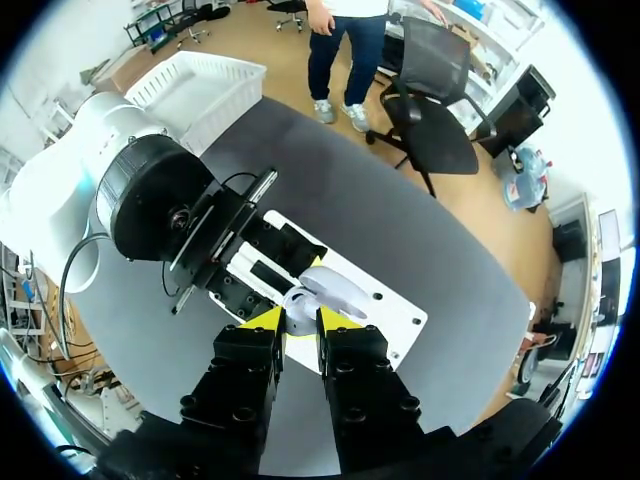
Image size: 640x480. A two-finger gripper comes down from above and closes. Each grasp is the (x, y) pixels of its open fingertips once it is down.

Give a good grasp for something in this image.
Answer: [[183, 292], [207, 314]]

